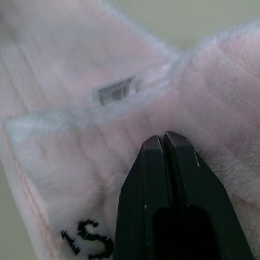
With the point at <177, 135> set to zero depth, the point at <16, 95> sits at 3.8 centimeters.
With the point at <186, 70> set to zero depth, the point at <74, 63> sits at 3.9 centimeters.
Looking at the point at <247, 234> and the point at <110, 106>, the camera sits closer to the point at <247, 234>.
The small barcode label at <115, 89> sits 11.4 centimeters from the camera.
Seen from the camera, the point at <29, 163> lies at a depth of 9.3 centimeters.
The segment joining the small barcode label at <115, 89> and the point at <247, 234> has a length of 8.6 centimeters.
